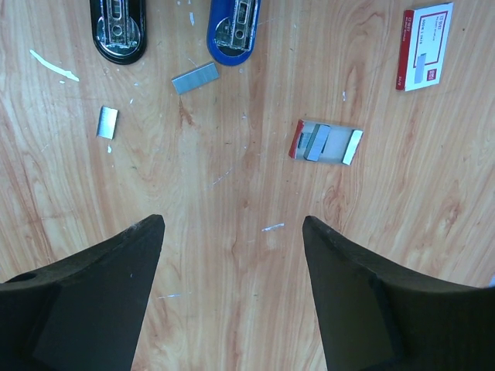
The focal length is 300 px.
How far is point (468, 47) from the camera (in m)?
0.291
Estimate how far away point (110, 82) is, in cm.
23.2
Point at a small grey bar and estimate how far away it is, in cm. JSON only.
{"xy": [205, 73], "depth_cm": 23.9}
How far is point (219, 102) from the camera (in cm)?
26.0
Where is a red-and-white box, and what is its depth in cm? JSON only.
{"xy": [427, 25], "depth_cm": 25.8}
